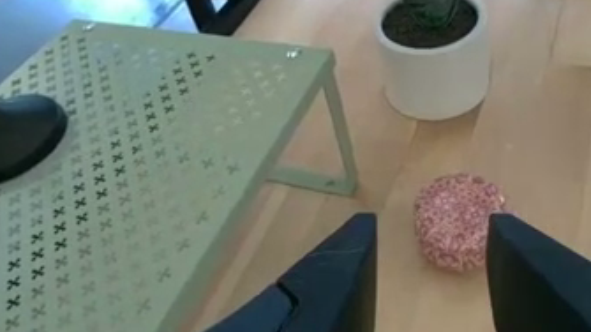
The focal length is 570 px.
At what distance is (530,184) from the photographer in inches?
16.28

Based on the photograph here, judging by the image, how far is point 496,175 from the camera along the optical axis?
426mm

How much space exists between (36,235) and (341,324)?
27.5cm

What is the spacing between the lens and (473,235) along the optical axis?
1.169 ft

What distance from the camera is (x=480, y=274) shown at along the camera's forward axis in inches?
14.86

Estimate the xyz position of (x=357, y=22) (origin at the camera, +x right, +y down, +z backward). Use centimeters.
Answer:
(6.7, -15.4, -60.3)

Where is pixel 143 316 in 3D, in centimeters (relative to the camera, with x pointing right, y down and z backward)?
(-6.3, 6.4, -25.8)

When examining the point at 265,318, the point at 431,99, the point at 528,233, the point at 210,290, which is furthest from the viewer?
the point at 431,99

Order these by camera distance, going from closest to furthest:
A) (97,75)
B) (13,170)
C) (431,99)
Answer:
(13,170) < (97,75) < (431,99)

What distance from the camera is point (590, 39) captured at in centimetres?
50.0

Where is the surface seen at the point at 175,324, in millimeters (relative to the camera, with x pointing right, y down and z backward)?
(-51, 68, -261)

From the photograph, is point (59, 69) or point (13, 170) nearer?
point (13, 170)

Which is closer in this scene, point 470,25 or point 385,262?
point 385,262

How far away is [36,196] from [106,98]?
0.08 meters

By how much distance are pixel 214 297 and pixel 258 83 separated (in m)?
0.17

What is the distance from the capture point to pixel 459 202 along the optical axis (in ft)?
1.22

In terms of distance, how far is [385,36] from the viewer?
1.480 feet

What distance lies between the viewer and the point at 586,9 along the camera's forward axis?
52.7 cm

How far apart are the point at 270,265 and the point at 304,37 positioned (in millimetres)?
275

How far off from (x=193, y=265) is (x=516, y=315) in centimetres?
20.1

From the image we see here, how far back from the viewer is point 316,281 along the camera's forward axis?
77 mm

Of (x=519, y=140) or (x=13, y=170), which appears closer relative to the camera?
(x=13, y=170)

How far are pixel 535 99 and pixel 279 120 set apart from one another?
26.0 cm
